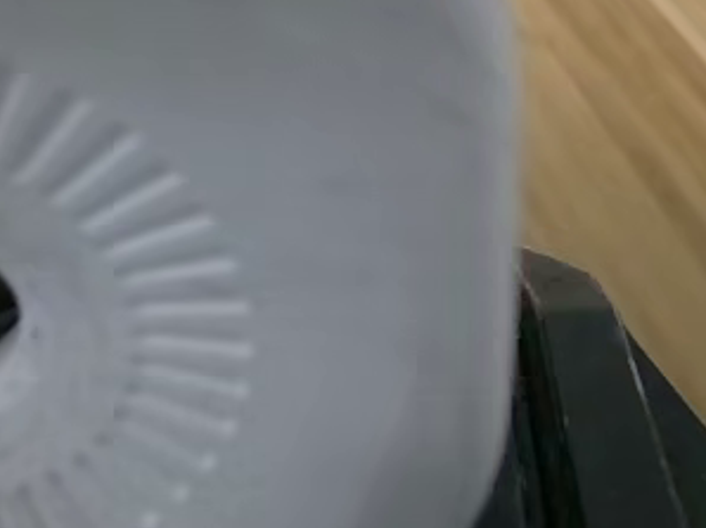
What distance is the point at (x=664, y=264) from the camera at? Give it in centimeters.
Around 36.3 cm.
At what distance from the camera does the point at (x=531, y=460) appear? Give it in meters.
Around 0.066 m.
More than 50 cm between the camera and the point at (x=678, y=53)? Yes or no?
No.
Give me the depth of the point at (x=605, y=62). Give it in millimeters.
Around 439 mm.
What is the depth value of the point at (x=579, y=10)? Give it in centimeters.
Around 46.7 cm.
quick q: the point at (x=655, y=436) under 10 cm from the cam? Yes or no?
Yes.
